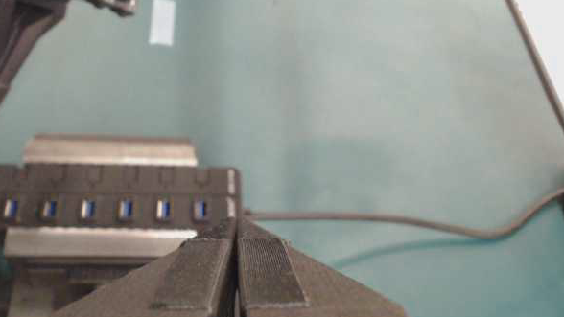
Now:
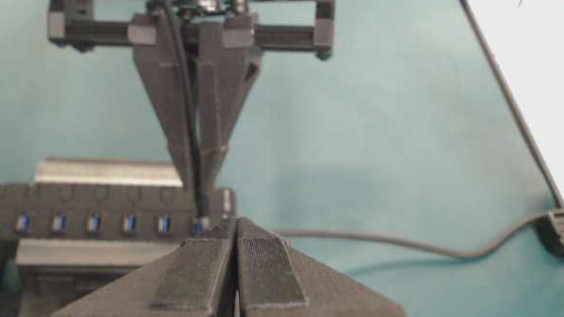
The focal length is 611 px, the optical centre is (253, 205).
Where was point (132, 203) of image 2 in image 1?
[129, 186]
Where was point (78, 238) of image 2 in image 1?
[70, 226]
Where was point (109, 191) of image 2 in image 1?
[104, 172]
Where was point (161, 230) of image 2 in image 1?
[160, 216]
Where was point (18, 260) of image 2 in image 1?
[7, 251]
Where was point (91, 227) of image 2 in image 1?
[84, 213]
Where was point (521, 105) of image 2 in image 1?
[545, 70]
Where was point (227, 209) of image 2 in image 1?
[232, 192]
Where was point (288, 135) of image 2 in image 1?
[296, 105]
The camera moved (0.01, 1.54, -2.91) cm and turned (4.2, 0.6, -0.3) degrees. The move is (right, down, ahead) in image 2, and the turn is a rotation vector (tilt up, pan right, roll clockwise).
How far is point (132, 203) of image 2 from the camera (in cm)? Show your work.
Match in image 1: (129, 186)
Lens distortion: small
With the camera's turn undone = (129, 186) rotated by (-4.2, -0.6, 0.3) degrees = (122, 230)
Shift in y = 230 − 203 = 27 px
Pixels from centre = 230 − 205 = 25 px
Depth = (focal length × move down − pixels from centre × move ahead) ÷ shift = (611 × 1.54 − 25 × (-2.91)) ÷ 27 = (940.94 − (-72.75)) ÷ 27 = 1013.69 ÷ 27 = 37.5 cm
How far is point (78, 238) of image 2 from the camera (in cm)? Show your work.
Match in image 1: (70, 226)
Lens distortion: small
With the camera's turn undone = (70, 226) rotated by (-4.2, -0.6, 0.3) degrees = (62, 270)
Shift in y = 270 − 238 = 32 px
Pixels from centre = 270 − 205 = 65 px
Depth = (focal length × move down − pixels from centre × move ahead) ÷ shift = (611 × 1.54 − 65 × (-2.91)) ÷ 32 = (940.94 − (-189.15)) ÷ 32 = 1130.09 ÷ 32 = 35.3 cm
